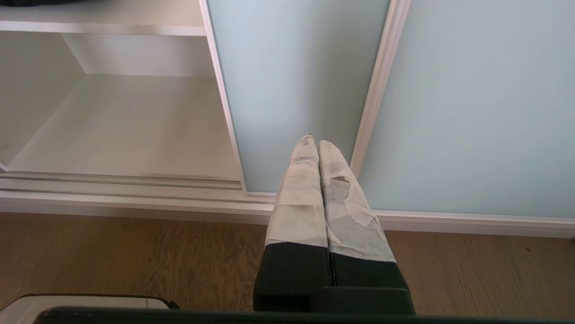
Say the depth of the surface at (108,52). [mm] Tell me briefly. The distance between the lens and the surface at (108,52) is 1079 mm.
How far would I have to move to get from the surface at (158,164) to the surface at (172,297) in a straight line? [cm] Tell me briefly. The surface at (172,297) lies at a distance from the surface at (158,164) of about 38.5 cm.
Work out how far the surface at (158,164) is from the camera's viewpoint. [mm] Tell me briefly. Relative to the camera, the surface at (158,164) sits at a depth of 879 mm.
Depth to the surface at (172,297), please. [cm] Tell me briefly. The surface at (172,297) sits 71.7 cm from the camera.
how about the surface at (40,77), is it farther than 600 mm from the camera Yes
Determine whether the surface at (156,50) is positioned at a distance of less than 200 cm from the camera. Yes
